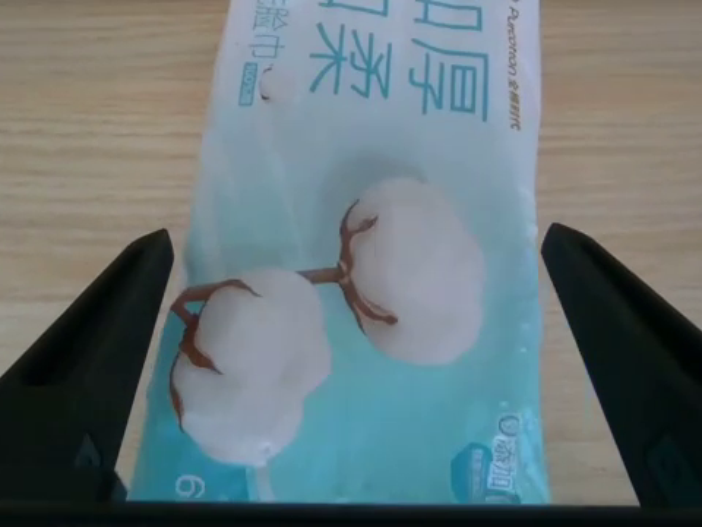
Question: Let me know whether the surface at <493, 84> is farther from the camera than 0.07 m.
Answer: Yes

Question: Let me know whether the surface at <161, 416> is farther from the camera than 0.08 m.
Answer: Yes

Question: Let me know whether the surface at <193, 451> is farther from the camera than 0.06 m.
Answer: Yes

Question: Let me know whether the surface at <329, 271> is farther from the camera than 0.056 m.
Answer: Yes

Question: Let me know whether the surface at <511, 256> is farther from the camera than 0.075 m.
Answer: Yes

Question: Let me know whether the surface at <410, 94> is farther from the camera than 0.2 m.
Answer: No

